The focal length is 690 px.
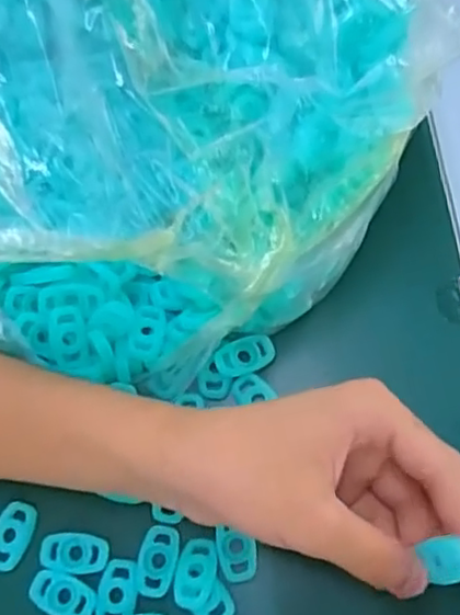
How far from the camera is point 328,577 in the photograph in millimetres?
365

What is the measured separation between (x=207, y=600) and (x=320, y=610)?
7.7cm

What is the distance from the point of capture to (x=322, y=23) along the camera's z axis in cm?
34.6

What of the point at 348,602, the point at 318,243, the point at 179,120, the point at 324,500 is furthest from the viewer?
the point at 348,602

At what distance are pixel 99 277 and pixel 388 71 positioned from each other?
0.575 feet

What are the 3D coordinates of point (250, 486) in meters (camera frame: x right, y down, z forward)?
(0.009, 0.069, 0.263)

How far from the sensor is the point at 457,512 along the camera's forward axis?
0.271 meters

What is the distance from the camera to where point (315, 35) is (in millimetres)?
348

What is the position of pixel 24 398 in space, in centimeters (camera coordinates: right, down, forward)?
(-8.7, 4.0, 30.6)

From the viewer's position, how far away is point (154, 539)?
0.336m

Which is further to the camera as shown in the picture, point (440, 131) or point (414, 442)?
point (440, 131)

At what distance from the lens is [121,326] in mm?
356

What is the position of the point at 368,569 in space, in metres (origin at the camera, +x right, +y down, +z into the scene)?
(0.056, 0.104, 0.266)

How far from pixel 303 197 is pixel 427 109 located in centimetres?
7.1

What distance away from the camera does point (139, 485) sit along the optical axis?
0.293m

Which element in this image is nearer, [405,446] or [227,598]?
[405,446]

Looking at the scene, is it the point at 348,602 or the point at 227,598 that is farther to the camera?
the point at 348,602

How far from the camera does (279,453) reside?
0.872 feet

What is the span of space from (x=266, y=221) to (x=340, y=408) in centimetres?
9.2

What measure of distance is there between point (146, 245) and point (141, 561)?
154 millimetres

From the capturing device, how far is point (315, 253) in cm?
32.6

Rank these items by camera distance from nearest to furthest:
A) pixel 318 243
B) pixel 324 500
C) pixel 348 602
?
1. pixel 324 500
2. pixel 318 243
3. pixel 348 602

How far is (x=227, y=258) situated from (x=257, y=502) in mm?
103
